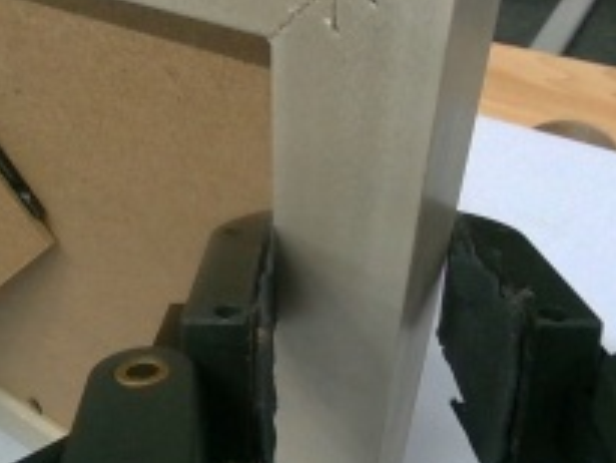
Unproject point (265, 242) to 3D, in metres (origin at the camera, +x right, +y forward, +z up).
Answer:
(-0.006, 0.092, -0.002)

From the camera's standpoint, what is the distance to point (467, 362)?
0.304 feet

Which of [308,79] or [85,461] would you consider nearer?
[85,461]

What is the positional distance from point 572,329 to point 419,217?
2.2 cm

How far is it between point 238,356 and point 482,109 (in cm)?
33.8

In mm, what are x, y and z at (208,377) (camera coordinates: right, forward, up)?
(-11, 72, -16)

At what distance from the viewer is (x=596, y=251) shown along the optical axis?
11.01 inches

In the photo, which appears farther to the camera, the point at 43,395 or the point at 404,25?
the point at 43,395

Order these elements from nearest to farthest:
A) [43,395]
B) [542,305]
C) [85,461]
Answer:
[85,461] < [542,305] < [43,395]

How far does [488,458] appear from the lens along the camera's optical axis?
0.274 feet

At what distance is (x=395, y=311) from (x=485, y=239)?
0.02 meters

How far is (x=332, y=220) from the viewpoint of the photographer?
88 mm

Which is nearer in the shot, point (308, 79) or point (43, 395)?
point (308, 79)

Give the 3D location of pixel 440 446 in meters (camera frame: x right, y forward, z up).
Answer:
(0.046, 0.227, -0.075)

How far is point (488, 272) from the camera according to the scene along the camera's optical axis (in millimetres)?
87

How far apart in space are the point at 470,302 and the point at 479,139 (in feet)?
0.84

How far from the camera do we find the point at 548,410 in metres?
0.08

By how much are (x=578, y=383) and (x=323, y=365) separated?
4.0 centimetres

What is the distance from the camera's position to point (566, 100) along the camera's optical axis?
0.38m

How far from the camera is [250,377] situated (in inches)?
2.87

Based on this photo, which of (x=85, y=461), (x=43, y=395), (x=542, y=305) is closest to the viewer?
(x=85, y=461)

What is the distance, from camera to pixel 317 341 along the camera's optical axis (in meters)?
0.10

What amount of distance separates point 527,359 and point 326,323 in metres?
0.03
